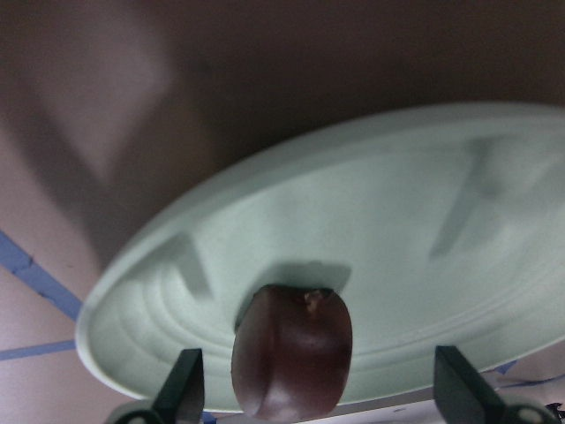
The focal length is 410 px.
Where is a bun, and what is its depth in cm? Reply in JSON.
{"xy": [293, 352], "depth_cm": 13.6}
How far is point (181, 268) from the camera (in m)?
0.135
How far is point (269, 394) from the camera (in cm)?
13.9
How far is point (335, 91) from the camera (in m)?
0.093
